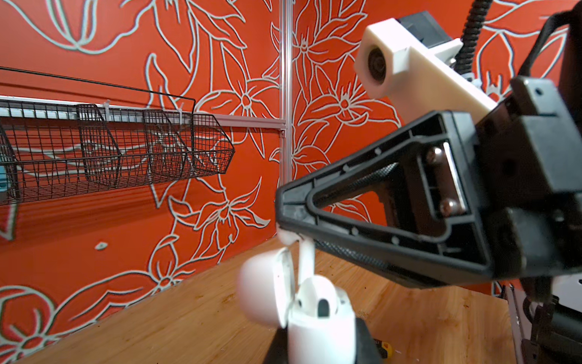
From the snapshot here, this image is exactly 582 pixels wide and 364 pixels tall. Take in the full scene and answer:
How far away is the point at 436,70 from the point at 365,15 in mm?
770

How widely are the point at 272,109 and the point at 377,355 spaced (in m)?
0.918

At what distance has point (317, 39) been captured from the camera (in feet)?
2.846

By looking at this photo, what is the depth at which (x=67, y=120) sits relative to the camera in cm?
51.0

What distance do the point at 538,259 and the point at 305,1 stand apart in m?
1.001

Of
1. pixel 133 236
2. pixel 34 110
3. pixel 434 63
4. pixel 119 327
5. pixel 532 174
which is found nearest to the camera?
pixel 532 174

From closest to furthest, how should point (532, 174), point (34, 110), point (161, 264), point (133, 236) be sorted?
point (532, 174), point (34, 110), point (133, 236), point (161, 264)

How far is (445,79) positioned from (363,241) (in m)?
0.092

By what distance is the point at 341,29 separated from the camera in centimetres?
81.0

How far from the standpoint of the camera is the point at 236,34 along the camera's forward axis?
0.778 m

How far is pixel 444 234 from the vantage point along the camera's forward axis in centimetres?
8.8

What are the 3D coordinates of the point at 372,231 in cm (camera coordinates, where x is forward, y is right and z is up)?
(9.5, 3.2, -1.8)

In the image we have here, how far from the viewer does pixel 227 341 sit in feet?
1.594

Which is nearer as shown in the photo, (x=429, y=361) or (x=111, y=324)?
(x=429, y=361)

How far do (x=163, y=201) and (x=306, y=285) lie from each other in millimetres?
674

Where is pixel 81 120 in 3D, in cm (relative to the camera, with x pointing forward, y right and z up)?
(51.3, -37.6, 10.3)

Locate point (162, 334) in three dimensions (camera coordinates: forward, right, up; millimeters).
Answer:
(515, -242, -274)

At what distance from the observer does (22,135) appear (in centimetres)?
47.7

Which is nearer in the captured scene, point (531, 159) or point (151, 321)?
point (531, 159)

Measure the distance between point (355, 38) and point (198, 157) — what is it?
0.571 meters

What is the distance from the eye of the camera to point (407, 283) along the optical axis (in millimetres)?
121

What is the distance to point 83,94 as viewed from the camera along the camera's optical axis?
0.530 m

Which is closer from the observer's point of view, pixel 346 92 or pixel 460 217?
pixel 460 217
